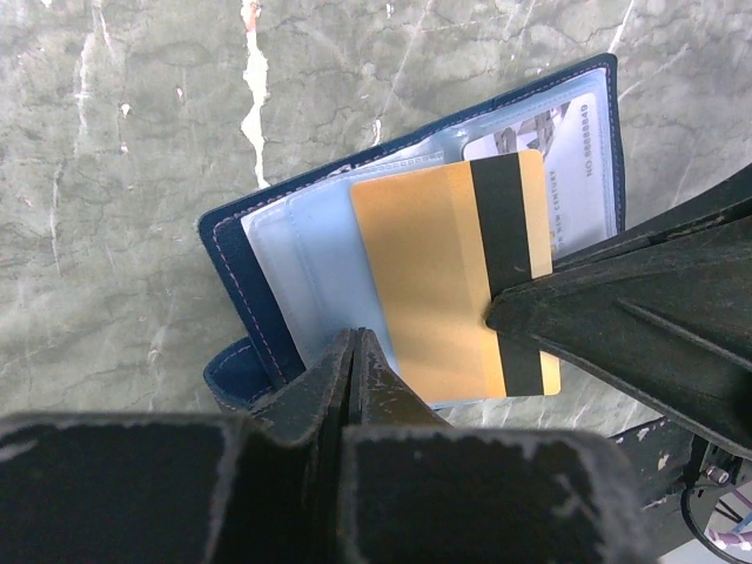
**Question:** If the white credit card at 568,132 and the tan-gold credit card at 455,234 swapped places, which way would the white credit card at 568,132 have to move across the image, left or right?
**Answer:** left

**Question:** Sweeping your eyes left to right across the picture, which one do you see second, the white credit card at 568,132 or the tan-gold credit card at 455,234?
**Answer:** the white credit card

